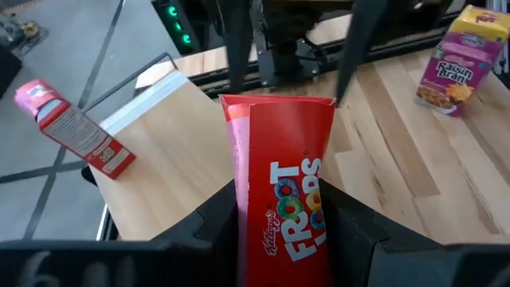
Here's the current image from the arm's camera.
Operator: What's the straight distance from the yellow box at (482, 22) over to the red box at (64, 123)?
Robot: 56.9 cm.
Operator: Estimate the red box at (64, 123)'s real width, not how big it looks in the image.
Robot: 3.8 cm.
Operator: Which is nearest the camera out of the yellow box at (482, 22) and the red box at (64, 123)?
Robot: The red box.
